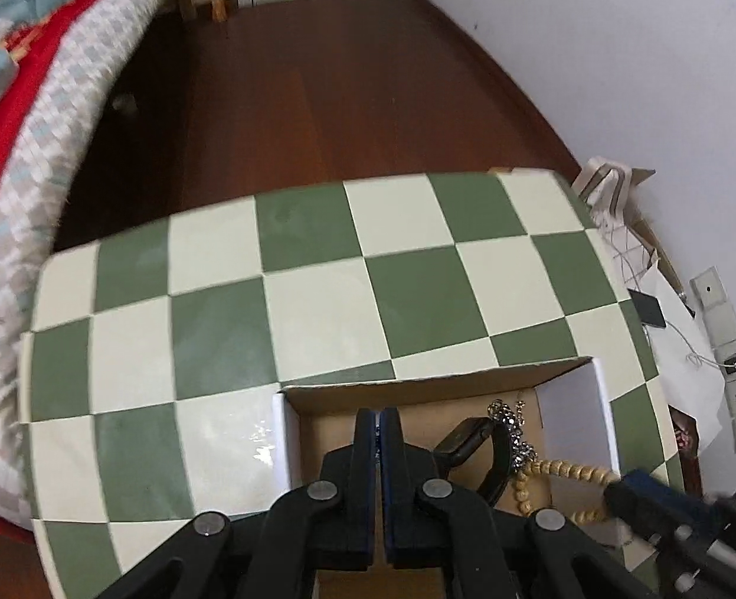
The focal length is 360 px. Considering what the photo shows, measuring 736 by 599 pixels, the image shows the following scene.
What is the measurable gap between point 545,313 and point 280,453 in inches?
9.09

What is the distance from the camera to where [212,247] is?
0.875 feet

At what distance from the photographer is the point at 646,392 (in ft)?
0.83

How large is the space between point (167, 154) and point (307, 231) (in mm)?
906

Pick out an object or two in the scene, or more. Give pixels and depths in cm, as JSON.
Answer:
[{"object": "box", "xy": [428, 388], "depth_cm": 19.7}, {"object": "watch", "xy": [467, 436], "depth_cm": 19.6}]

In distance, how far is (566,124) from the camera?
928 millimetres

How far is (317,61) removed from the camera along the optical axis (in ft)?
3.78

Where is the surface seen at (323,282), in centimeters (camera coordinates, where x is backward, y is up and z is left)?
(-26.3, 1.2, 3.3)

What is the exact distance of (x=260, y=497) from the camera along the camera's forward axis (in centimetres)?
19.7

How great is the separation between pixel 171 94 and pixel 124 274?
1182 mm

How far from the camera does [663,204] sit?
2.153ft

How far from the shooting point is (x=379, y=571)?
7.36 inches

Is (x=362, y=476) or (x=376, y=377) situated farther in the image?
(x=376, y=377)

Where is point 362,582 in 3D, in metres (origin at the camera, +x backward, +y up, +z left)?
(-0.176, -0.175, 0.004)

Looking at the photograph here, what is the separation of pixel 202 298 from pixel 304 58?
1.30m

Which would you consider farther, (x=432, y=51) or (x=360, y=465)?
(x=432, y=51)

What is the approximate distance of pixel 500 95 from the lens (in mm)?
1189

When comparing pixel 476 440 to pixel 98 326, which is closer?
pixel 476 440
